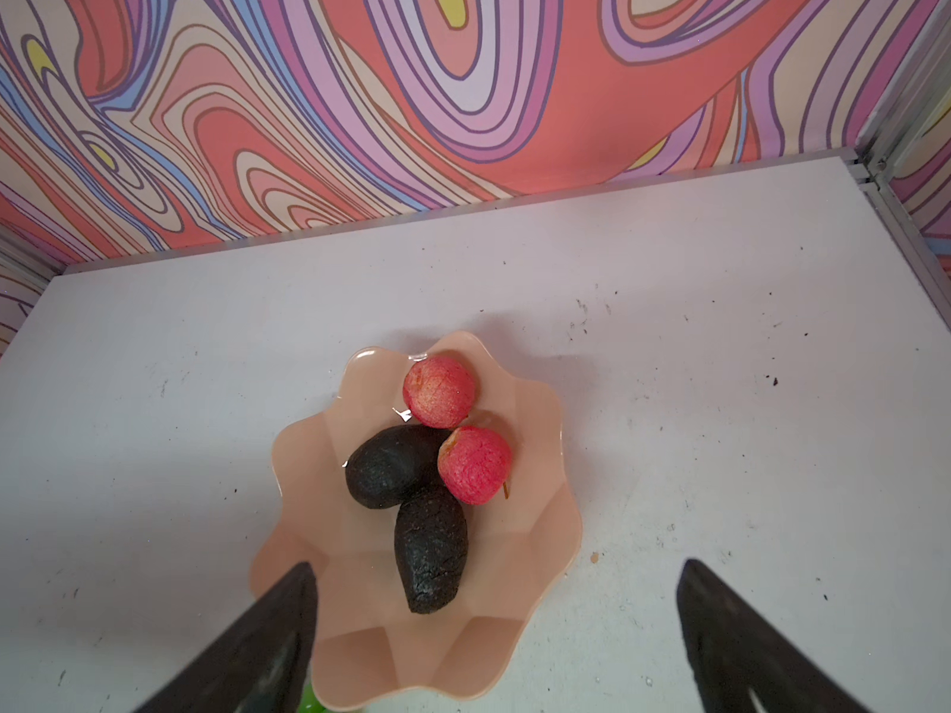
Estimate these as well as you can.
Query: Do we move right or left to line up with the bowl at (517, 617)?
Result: For alignment with the bowl at (517, 617), the direction of travel is right.
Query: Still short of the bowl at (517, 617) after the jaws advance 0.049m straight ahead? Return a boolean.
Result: true
